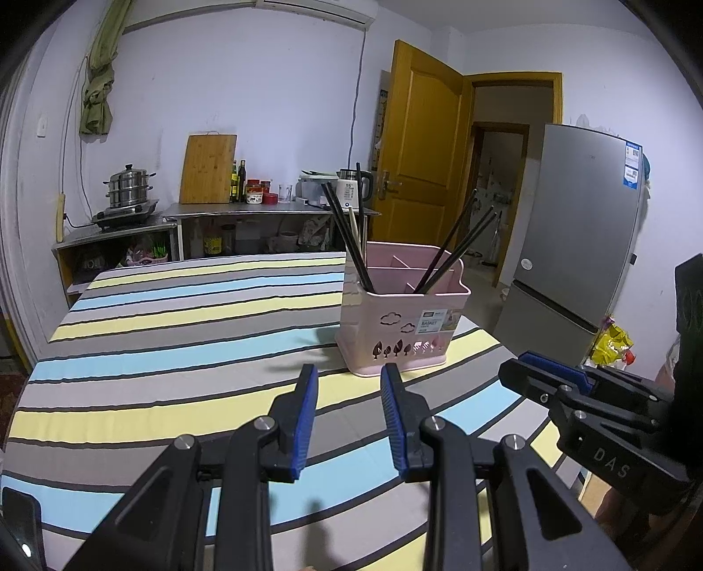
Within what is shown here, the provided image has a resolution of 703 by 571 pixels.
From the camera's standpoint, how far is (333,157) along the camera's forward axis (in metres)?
1.666

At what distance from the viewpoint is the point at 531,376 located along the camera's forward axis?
0.128 m

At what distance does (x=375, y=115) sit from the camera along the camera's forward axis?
1637 mm

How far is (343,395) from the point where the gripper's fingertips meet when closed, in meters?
0.170

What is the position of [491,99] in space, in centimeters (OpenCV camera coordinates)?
(172.0, -240.3, 220.5)

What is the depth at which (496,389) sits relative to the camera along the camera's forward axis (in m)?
0.313

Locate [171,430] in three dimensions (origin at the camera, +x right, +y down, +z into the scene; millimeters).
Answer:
(-170, 126, 200)

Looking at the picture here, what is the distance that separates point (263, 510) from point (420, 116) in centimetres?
191.5

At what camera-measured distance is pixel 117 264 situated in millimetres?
1019

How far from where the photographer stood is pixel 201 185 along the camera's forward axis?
4.300 ft

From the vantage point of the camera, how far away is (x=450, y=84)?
1.362 metres

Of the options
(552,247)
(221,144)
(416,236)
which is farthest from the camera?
(416,236)

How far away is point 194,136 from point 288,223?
849 mm

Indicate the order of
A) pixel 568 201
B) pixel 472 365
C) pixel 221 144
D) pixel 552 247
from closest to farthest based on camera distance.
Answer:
pixel 472 365 → pixel 568 201 → pixel 552 247 → pixel 221 144

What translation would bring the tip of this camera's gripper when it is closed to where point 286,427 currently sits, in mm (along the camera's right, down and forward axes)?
(-20, 7, -50)

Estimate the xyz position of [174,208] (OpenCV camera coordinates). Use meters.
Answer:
(-0.913, -0.488, 1.162)

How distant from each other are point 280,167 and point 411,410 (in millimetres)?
1757

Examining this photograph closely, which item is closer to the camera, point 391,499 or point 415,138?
point 391,499

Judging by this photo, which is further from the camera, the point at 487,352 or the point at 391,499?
the point at 487,352

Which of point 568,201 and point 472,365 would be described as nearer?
point 472,365

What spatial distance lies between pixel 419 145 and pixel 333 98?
0.664m

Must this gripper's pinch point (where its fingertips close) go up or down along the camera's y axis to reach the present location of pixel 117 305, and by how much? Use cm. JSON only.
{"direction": "up", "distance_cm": 2.6}

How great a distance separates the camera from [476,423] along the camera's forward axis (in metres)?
0.259

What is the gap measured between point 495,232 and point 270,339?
411.1 cm

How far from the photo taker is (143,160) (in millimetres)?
1096

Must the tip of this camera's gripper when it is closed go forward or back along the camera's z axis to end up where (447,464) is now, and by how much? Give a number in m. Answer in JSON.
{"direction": "back", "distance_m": 0.072}

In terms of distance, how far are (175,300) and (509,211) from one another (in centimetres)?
431.4
